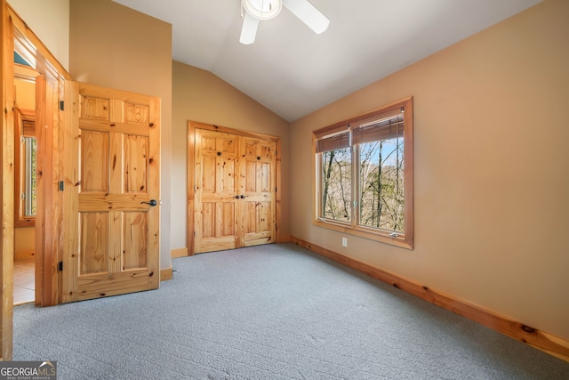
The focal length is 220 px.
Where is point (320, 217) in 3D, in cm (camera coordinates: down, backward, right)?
(48, -375, 62)

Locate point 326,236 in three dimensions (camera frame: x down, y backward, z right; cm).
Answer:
(75, -351, 68)

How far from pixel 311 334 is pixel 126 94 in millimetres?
2807

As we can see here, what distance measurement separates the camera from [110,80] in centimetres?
231

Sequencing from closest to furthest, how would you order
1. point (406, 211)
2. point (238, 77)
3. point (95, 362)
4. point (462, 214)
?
1. point (95, 362)
2. point (462, 214)
3. point (406, 211)
4. point (238, 77)

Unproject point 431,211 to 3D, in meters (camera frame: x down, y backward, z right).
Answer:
(0.21, -2.14, 1.45)

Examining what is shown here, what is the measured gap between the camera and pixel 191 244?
3521 mm

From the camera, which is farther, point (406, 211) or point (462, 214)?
point (406, 211)

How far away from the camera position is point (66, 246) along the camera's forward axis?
2012mm

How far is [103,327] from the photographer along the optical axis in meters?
1.66

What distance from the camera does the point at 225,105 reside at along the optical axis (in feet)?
12.6

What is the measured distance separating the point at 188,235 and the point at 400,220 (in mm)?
3098

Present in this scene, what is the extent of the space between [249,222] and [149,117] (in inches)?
93.4

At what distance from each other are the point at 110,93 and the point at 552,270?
3.91m

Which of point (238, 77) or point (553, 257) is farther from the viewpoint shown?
point (238, 77)

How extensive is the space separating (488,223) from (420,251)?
2.11ft

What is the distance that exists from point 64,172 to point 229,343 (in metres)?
2.13

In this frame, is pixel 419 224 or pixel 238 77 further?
pixel 238 77

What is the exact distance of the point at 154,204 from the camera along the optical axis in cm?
233

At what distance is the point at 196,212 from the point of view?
359 cm

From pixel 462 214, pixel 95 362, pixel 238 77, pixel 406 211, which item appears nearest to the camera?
pixel 95 362

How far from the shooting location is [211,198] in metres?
3.74

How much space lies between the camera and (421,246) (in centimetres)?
221
